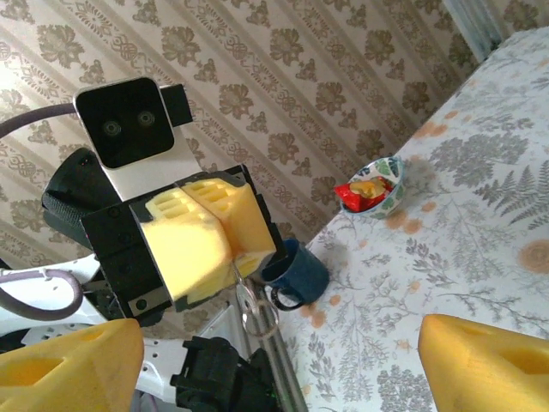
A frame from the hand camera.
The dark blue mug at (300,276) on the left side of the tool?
no
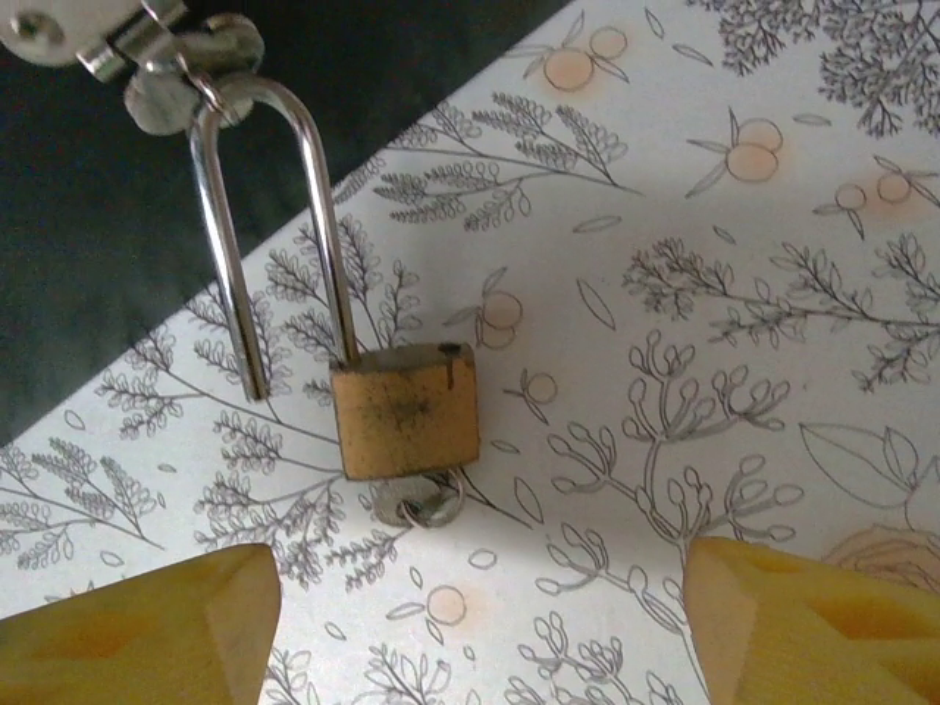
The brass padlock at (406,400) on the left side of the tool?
yes
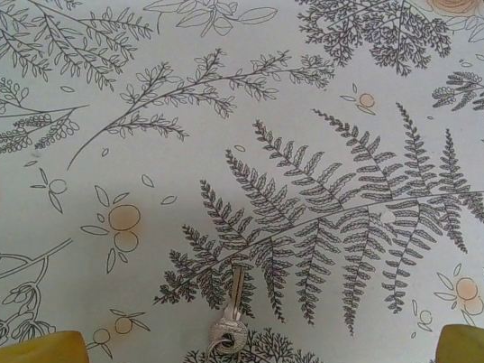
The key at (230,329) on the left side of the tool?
yes
